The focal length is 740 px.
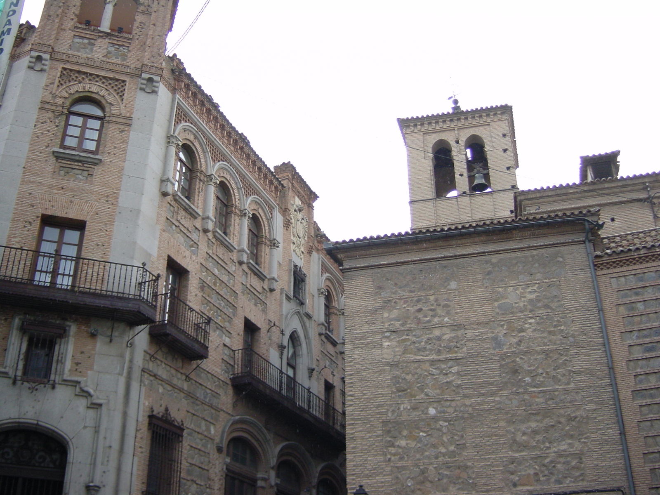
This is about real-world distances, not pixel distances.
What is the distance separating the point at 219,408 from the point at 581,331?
869 centimetres

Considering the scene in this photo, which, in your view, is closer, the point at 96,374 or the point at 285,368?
the point at 96,374

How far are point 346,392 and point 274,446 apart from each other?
18.6 feet

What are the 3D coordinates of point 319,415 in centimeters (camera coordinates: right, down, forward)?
(-34, 526, 2311)

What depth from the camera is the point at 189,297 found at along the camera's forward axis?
17688 mm

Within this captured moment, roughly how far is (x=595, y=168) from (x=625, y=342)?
11384 millimetres

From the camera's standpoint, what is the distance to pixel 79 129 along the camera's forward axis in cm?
1725

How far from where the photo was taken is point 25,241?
599 inches

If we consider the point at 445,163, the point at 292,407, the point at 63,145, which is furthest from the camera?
the point at 445,163

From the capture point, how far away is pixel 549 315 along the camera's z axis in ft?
48.9

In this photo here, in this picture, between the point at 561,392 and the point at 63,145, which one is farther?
the point at 63,145

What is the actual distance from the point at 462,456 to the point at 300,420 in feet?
25.7

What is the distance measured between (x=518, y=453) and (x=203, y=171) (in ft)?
36.0

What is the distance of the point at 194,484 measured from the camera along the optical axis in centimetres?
1627

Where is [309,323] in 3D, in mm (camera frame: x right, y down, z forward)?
(-698, 2537, 24703)

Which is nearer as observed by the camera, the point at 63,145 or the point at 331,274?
the point at 63,145

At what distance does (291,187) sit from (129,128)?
28.4 feet

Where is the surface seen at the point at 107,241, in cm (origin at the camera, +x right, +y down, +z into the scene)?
(-477, -14, 1583)

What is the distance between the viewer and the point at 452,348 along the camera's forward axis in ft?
49.4

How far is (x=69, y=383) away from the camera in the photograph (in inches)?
556

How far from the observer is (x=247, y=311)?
20.5 metres

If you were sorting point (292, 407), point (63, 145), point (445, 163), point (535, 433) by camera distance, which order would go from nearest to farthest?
point (535, 433) → point (63, 145) → point (292, 407) → point (445, 163)

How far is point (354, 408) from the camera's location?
49.1ft
